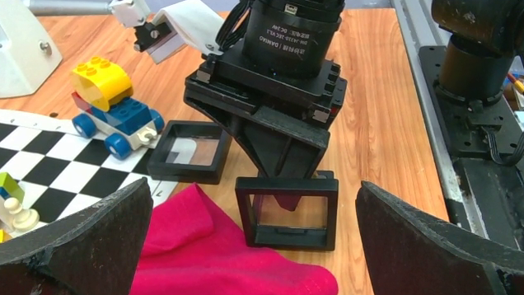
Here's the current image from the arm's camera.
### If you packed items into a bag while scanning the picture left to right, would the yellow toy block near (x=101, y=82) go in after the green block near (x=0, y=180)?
yes

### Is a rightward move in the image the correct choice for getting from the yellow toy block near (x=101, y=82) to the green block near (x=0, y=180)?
no

